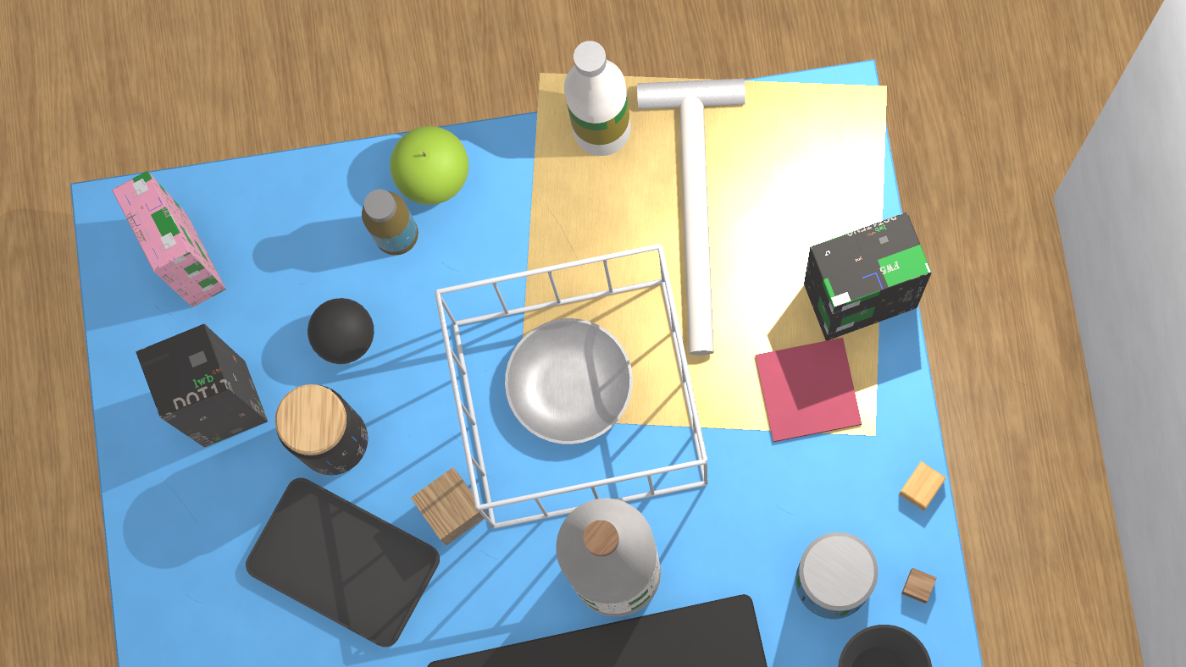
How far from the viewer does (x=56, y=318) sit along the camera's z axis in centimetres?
309.5

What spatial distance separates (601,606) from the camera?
2103mm

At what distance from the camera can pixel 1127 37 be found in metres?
3.094

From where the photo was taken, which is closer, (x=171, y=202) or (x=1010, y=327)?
(x=171, y=202)

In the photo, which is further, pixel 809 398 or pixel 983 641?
pixel 983 641

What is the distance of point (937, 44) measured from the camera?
3.107 m

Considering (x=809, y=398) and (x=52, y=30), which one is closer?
(x=809, y=398)

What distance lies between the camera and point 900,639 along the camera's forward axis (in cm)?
214.2

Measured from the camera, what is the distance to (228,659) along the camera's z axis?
2.227 meters

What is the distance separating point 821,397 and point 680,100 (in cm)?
33.7

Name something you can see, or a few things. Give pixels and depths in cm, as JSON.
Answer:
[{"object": "tile", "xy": [808, 389], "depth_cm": 224.4}, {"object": "can", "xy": [836, 575], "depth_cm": 210.2}]

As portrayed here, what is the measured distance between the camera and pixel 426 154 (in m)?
2.244

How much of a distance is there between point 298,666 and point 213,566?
133 mm

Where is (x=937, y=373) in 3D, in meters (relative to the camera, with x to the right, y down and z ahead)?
(0.463, 0.054, 3.014)

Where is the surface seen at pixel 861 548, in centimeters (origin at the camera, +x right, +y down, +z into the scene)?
(25.2, 20.2, 210.6)

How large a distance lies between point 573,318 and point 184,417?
40.1 cm

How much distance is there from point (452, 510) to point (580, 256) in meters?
0.297

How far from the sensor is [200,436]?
2219 mm
